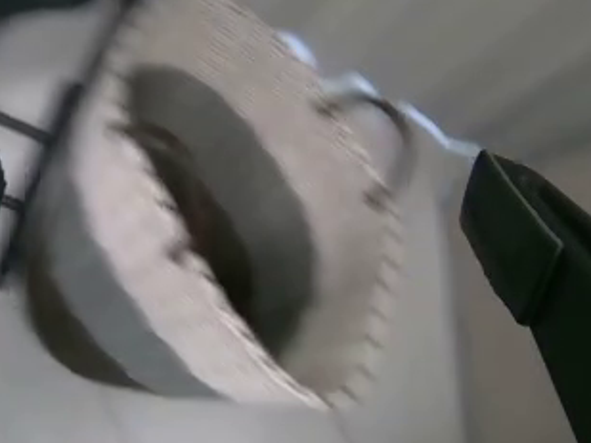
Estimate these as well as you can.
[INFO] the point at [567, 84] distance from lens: 146.8 centimetres.
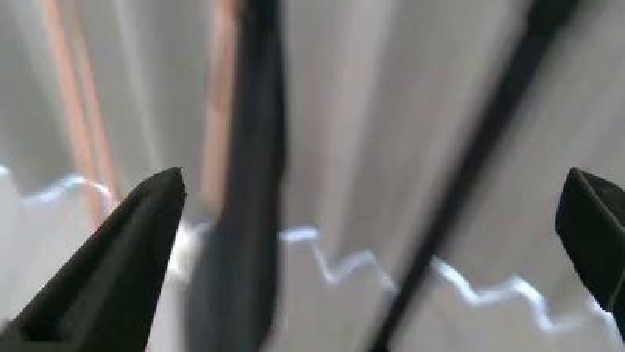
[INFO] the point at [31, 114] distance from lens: 120.6 centimetres.
